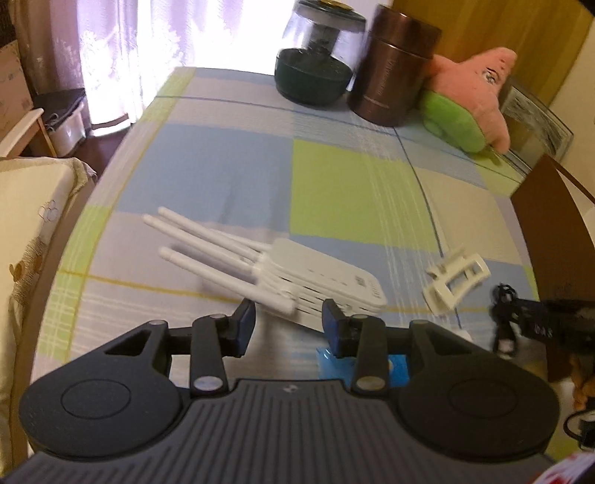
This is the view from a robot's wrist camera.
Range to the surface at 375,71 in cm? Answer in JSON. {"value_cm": 35.4}
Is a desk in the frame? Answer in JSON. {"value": true}
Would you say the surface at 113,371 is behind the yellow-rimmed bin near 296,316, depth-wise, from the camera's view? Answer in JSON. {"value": null}
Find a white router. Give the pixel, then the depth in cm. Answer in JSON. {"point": [324, 277], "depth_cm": 19.0}
